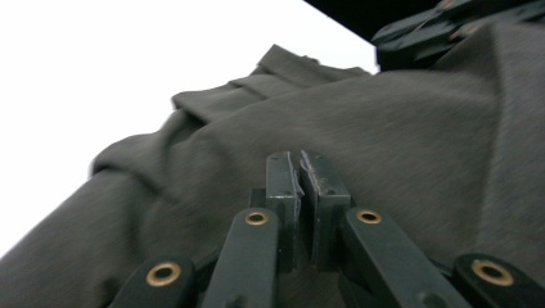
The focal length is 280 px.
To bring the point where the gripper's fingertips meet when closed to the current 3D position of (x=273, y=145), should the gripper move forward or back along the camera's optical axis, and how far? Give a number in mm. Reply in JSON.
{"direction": "forward", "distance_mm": 33}

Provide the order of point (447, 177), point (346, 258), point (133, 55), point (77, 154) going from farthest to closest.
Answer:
1. point (133, 55)
2. point (77, 154)
3. point (447, 177)
4. point (346, 258)

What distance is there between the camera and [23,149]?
0.651 ft

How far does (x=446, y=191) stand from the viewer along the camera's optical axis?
0.319 feet

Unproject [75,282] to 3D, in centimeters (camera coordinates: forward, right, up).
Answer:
(10.0, -7.2, -4.7)

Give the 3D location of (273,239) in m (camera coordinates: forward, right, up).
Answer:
(0.064, 0.000, -0.019)

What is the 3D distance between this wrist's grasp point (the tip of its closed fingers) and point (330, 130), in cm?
3.9

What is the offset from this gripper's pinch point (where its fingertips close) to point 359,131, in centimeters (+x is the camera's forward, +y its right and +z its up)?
(1.9, 3.1, 1.8)

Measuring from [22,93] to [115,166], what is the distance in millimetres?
135

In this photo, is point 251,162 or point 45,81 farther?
point 45,81

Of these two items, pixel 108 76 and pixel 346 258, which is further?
pixel 108 76

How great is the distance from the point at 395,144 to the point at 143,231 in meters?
0.119

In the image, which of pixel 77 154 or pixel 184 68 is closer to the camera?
pixel 77 154

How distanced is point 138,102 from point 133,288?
0.228 m

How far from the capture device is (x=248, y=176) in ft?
0.452

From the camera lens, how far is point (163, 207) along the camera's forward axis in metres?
0.134

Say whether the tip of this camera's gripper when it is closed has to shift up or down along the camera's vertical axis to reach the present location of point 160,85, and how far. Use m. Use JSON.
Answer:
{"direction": "up", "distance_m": 0.073}

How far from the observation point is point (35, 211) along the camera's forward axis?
7.12 inches

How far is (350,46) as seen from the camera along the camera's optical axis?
0.402m

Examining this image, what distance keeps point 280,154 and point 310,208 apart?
0.031 meters

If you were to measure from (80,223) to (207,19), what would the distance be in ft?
0.971

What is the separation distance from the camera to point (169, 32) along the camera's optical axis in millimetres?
309

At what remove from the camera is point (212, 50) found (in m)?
0.314

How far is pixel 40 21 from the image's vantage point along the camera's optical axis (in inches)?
10.40

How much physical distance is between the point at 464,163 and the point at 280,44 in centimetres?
30.1

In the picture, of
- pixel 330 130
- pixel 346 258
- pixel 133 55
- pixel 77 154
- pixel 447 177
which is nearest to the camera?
pixel 346 258

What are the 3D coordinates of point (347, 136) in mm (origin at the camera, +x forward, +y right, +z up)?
(133, 36, 8)
